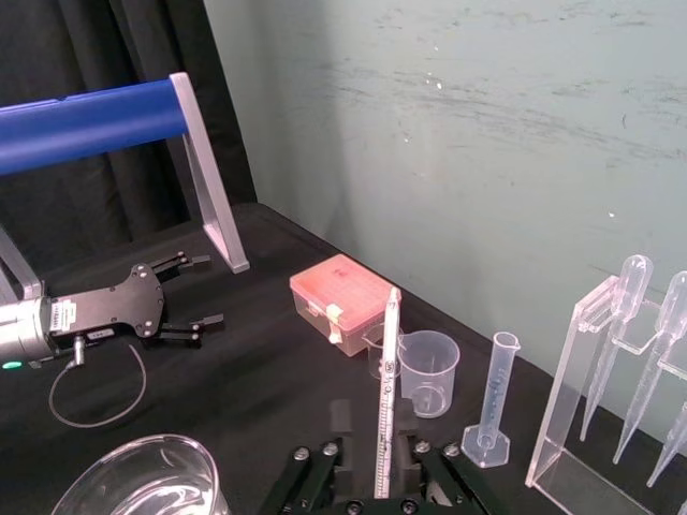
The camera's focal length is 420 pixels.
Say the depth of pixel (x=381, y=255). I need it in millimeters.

1095 mm.

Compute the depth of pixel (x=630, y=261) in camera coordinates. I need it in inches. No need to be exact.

9 in.

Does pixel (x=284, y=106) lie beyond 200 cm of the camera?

No.

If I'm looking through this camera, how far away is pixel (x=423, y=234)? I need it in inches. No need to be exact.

36 in.

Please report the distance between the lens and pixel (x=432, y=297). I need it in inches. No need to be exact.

39 in.

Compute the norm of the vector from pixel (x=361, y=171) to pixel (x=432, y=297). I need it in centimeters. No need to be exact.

34 cm.

